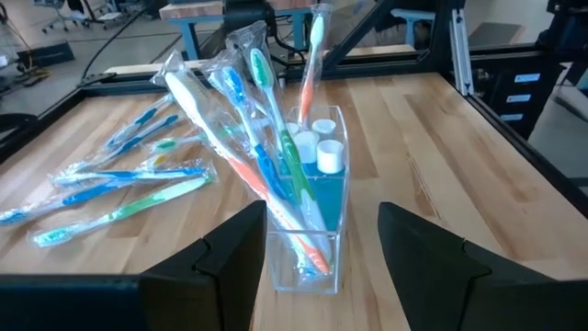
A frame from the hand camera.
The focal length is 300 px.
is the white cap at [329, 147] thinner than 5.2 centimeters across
Yes.
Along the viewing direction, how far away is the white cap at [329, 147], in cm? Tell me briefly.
24.6 centimeters, roughly.
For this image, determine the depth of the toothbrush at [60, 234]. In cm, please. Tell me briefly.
Estimated at 31.3 centimeters.
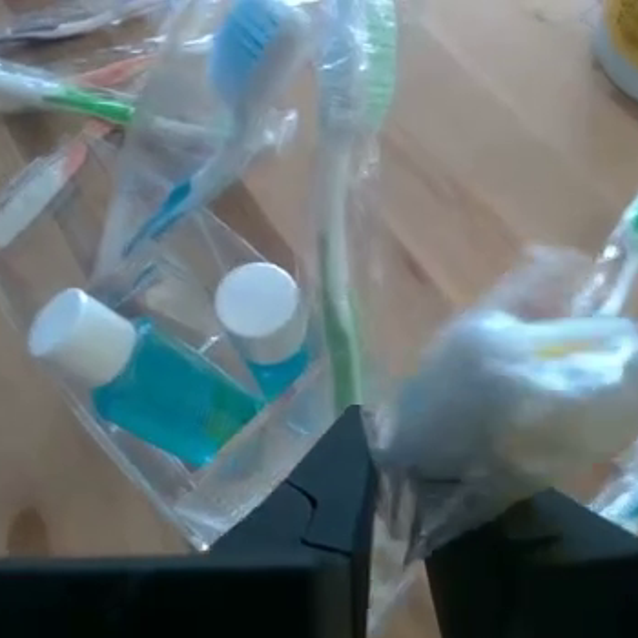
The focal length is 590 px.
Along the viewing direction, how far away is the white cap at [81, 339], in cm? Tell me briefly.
15.4 centimeters, roughly.
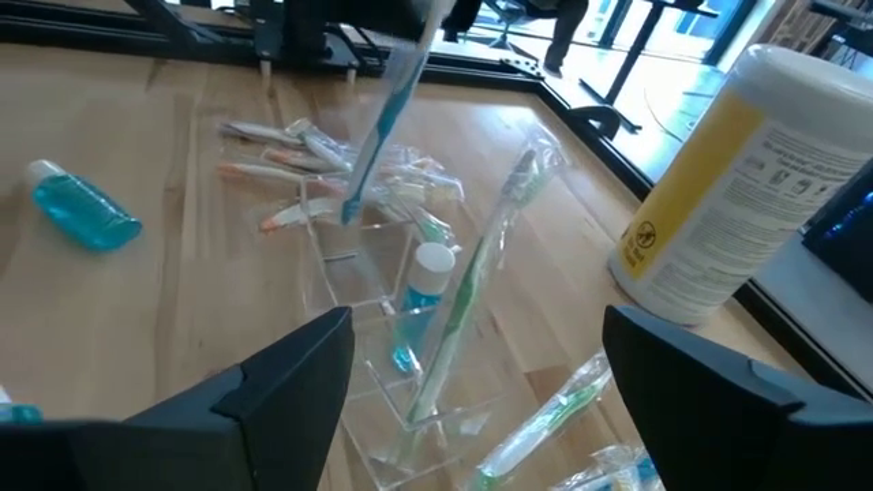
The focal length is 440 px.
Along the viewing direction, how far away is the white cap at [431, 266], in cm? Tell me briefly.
23.5 centimeters, roughly.
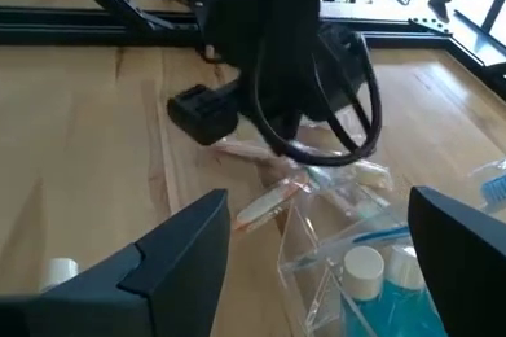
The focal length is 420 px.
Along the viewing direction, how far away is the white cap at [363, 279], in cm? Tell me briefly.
22.9 centimeters, roughly.
